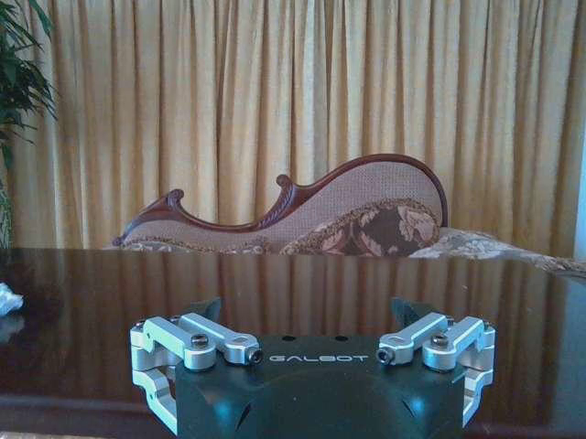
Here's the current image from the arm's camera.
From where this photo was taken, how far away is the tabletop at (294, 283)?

approximately 46.9 centimetres

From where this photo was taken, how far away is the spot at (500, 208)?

approximately 223.4 centimetres

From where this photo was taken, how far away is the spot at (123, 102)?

approximately 235.2 centimetres

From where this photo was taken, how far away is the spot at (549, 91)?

approximately 220.5 centimetres

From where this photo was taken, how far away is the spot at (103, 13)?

approximately 229.6 centimetres

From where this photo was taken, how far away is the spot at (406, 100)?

approximately 226.7 centimetres

